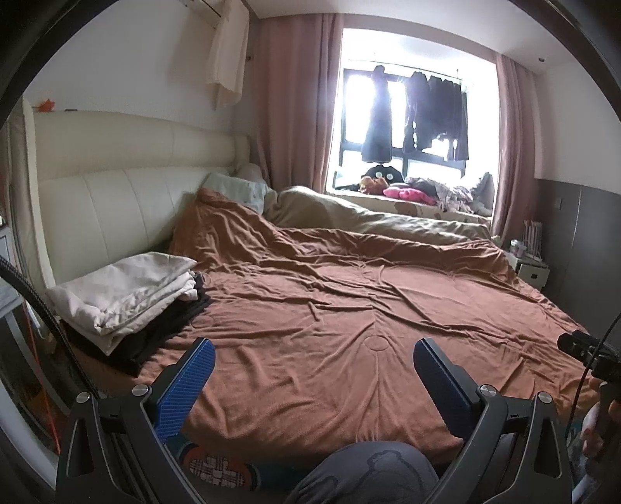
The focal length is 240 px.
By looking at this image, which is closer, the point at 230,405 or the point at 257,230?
the point at 230,405

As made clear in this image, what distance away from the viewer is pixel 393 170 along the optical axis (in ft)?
7.206

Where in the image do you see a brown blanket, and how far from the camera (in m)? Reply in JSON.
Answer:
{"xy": [349, 310], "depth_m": 0.609}

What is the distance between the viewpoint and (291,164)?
1650 millimetres

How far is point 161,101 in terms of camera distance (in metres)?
0.819

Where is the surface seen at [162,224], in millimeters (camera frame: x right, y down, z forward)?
(-660, -199, 898)

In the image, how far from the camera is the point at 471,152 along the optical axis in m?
1.871

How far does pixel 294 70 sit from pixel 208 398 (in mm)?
1857

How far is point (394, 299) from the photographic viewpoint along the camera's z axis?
26.59 inches

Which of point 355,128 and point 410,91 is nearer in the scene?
point 410,91

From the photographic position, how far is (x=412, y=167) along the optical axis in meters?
2.233

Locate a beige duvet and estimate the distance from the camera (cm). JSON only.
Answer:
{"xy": [369, 221], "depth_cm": 132.5}

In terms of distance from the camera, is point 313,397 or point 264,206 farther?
point 264,206

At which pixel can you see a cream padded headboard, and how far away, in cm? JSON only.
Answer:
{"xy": [117, 194], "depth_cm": 65.1}

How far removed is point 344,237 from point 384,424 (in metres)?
0.892

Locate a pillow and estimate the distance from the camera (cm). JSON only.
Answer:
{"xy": [237, 190], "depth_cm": 123.9}

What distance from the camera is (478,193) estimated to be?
5.962 feet

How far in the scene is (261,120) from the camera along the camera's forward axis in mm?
1475

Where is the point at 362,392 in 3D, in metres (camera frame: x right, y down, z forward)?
(0.084, 0.203, 0.350)

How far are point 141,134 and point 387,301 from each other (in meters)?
1.184

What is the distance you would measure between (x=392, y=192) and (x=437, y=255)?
44.17 inches
